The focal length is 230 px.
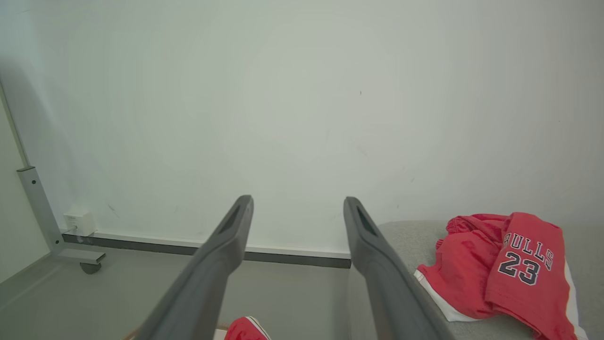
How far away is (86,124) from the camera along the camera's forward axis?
2.441 feet

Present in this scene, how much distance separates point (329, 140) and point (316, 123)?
0.06 m

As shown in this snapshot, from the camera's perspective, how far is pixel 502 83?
57.0 centimetres

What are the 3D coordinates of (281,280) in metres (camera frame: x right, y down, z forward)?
(-0.069, 0.313, 0.784)

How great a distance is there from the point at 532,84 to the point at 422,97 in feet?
0.92

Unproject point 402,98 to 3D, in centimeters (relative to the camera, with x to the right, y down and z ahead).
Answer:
(27.2, -24.1, 61.3)

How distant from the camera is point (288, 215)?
0.78 m

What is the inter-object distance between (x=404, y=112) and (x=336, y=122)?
18.5 cm

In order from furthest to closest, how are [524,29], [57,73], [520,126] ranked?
[57,73], [520,126], [524,29]

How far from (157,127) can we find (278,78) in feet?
1.37

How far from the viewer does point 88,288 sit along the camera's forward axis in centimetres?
72.7

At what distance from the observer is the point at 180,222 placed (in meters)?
0.84

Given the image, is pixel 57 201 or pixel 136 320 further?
pixel 57 201

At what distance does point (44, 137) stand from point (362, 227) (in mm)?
1190

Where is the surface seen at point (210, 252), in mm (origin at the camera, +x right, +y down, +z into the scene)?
(-29, 21, 74)

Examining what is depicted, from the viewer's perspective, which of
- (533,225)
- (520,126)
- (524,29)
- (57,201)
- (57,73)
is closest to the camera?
(533,225)

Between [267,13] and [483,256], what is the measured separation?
688mm

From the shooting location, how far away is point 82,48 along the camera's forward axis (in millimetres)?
657

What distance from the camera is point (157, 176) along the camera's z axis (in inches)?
30.83

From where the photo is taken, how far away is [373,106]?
62.8 centimetres

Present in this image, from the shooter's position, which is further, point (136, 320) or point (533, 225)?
point (136, 320)

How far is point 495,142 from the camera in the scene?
0.62 metres

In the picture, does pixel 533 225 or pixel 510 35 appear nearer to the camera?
pixel 533 225
